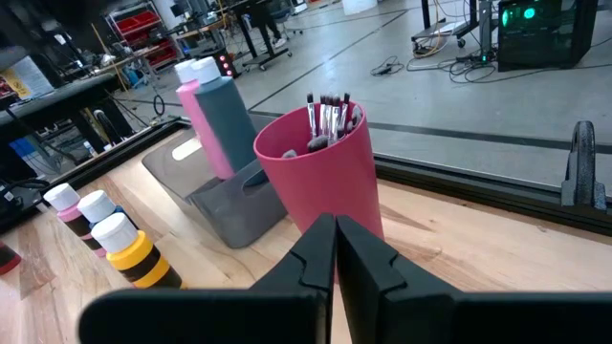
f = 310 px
Distance of the pink bottle at (195, 108) relative to the spot at (398, 113)? -> 2.14 m
If I'm looking through this camera, how far away is the dark teal bottle at (230, 118)? -> 0.31 m
Taking depth into account, what's the distance between the dark teal bottle at (230, 118) and the spot at (99, 291)? -> 0.24 m
